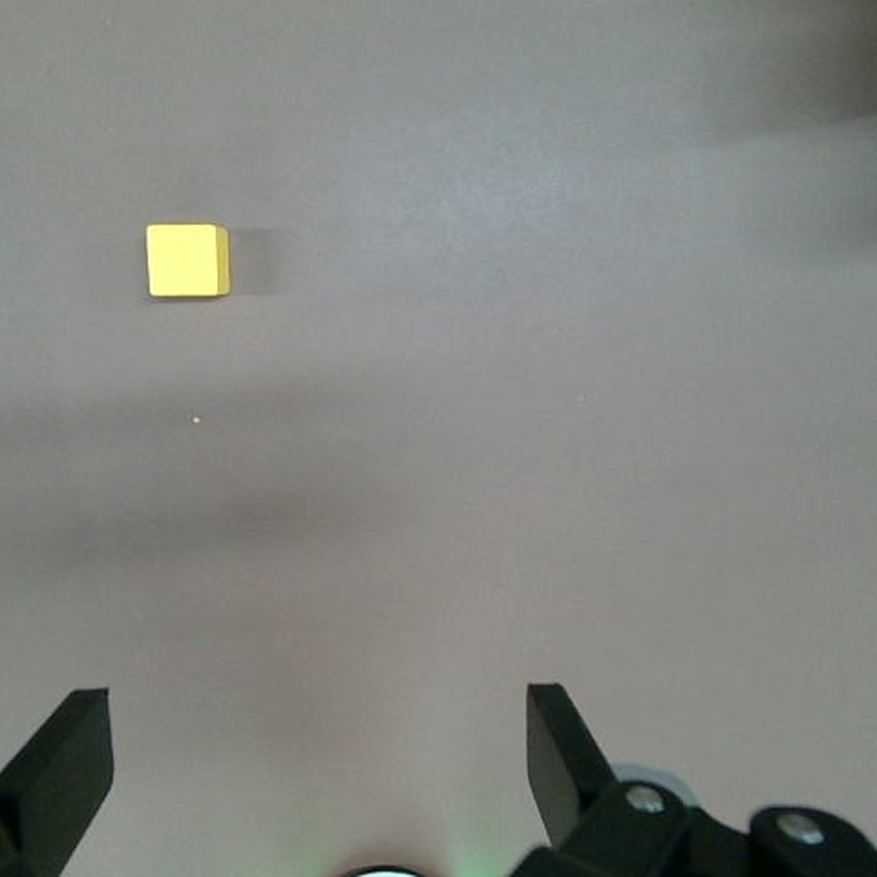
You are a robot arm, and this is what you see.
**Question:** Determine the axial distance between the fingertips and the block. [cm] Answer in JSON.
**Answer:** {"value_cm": 34.7}

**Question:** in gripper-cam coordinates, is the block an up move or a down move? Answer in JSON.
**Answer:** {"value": "up"}

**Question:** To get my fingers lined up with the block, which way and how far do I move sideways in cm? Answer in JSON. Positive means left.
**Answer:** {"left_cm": 10.9}

